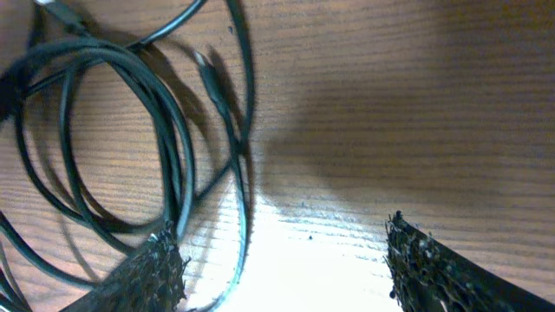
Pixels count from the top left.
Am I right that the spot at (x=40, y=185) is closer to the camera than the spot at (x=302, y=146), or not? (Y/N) N
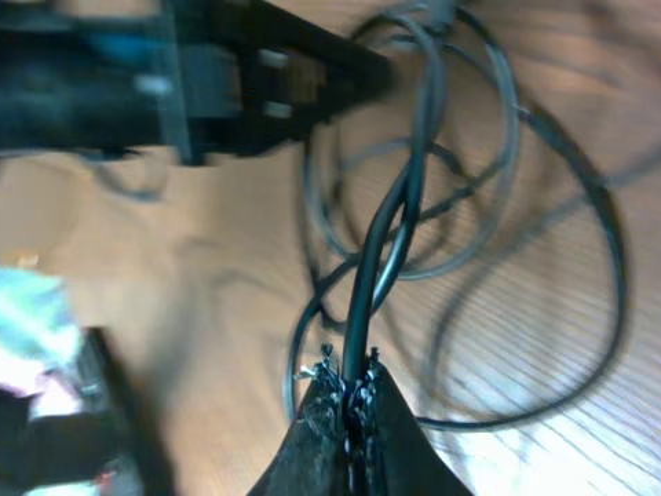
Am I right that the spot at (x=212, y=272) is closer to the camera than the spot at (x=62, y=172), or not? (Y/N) Y
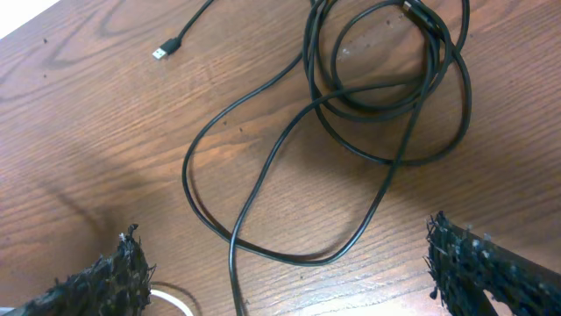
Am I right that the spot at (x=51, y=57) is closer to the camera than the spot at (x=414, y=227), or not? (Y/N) N
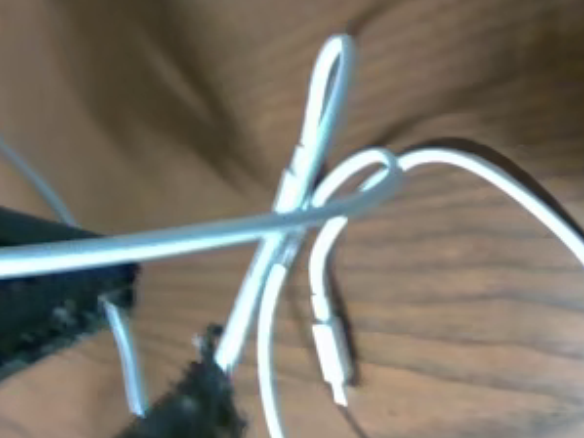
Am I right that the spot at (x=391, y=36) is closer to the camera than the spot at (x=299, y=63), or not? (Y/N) Y
